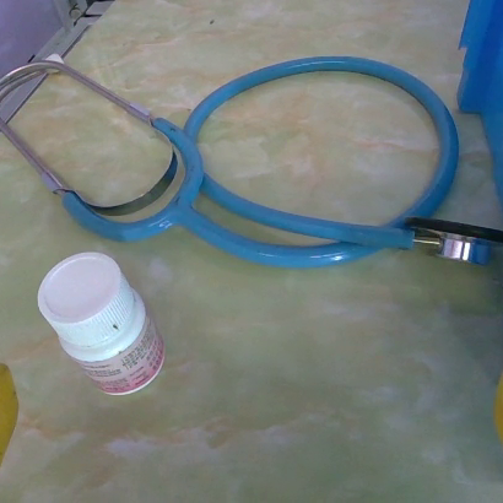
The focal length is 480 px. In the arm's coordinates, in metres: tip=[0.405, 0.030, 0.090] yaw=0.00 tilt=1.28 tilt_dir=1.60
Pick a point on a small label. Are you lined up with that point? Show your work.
Small label: pixel (120, 374)
Going straight down, the gripper lands at: (272, 473)
Offset right in the image ≈ -0.049 m
Offset up in the image ≈ 0.026 m
Image right, in the arm's axes = (cos(yaw), sin(yaw)) = (cos(0.00), sin(0.00)) = (1.000, 0.000)
Image up, in the arm's axes = (-sin(yaw), cos(yaw)) = (0.000, 1.000)
Move = offset right × image right + offset up × image up = -0.049 × (1.000, 0.000) + 0.026 × (0.000, 1.000) = (-0.049, 0.026) m
New position = tip + move = (0.405, 0.030) + (-0.049, 0.026) = (0.356, 0.056) m
Length of the move = √((-0.049)² + 0.026²) = 0.055 m
Lined up (within 0.02 m)? 0.055 ≥ 0.02, so no
